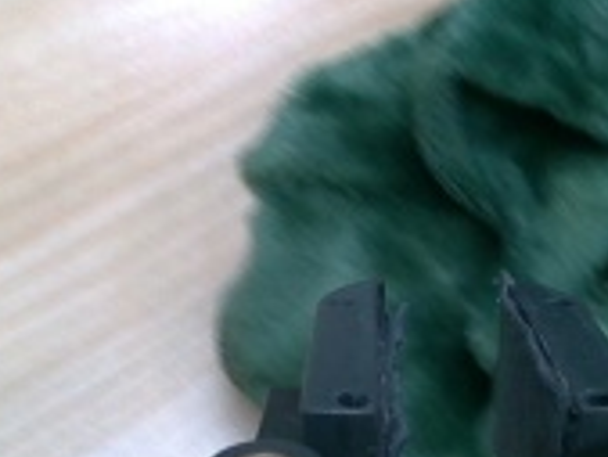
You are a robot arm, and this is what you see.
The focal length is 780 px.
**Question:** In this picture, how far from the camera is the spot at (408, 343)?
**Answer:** approx. 14 centimetres

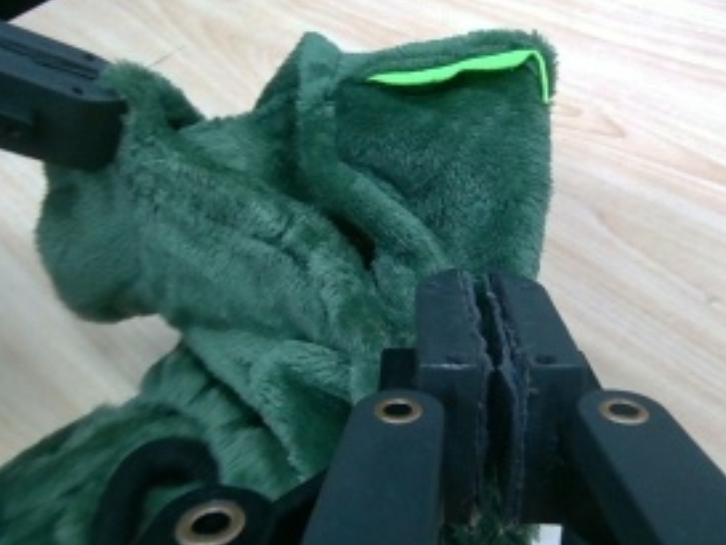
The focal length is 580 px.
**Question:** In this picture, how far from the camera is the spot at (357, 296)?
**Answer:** approx. 12 centimetres

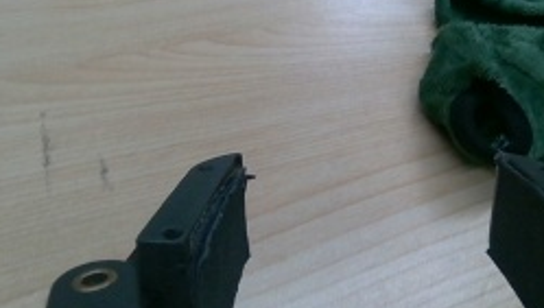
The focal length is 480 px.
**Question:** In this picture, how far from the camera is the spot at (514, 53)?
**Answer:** approx. 22 centimetres

